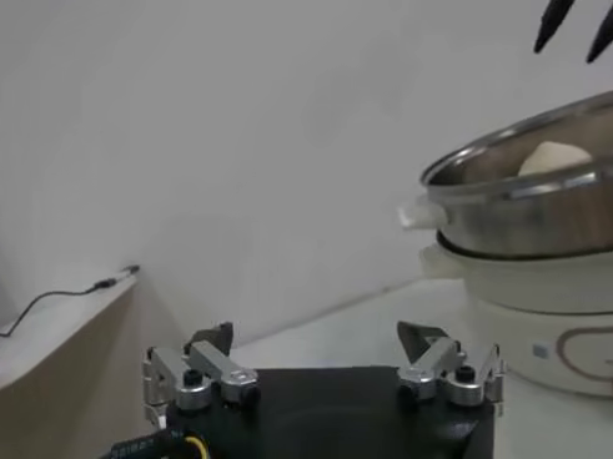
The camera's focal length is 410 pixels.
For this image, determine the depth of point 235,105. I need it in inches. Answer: 27.0 in
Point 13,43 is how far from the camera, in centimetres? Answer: 67.1 cm
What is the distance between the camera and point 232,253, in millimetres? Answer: 745 mm
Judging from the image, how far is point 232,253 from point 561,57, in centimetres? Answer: 63.1 cm
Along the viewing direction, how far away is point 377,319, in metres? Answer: 0.661 m
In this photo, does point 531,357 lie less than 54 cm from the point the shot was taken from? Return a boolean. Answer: true
